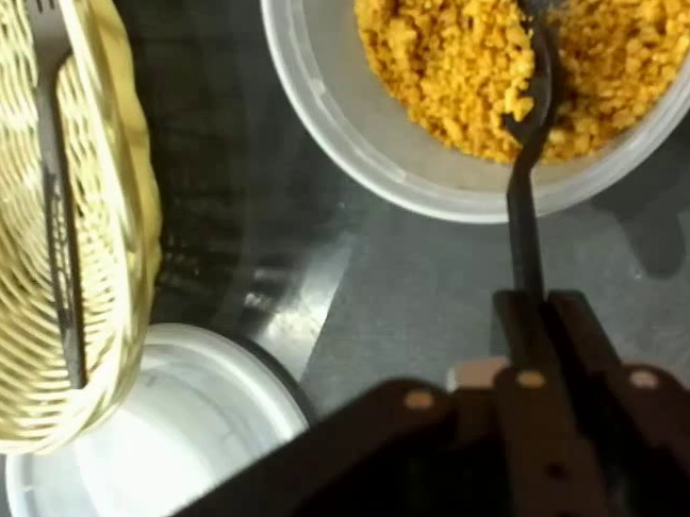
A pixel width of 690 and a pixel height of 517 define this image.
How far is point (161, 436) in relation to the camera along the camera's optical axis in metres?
0.32

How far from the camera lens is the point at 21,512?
36.5 centimetres

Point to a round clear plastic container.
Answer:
(302, 81)

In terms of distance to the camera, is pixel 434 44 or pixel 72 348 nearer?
pixel 434 44

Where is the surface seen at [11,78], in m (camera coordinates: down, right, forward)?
(-0.070, -0.129, 0.314)

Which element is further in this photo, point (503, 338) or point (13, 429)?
point (13, 429)

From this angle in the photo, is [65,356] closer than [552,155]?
No

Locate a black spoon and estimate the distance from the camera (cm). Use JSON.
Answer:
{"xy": [524, 242], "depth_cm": 17.5}

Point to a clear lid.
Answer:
(148, 454)

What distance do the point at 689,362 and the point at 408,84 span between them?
116mm

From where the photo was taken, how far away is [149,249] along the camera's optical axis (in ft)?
0.88

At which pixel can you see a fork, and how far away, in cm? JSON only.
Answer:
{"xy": [54, 156], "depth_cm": 28.3}

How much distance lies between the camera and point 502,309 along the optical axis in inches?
6.26

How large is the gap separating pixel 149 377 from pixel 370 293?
107 millimetres

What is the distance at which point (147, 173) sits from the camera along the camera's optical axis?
27.2 cm

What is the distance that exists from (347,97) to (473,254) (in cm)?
6.6

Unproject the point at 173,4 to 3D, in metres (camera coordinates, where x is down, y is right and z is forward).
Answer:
(-0.089, -0.059, 0.278)

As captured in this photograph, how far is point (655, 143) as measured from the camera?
0.19 m

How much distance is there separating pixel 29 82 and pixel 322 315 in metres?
0.15

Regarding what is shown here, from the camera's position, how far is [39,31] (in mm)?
295

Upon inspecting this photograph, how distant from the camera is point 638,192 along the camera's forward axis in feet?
0.72
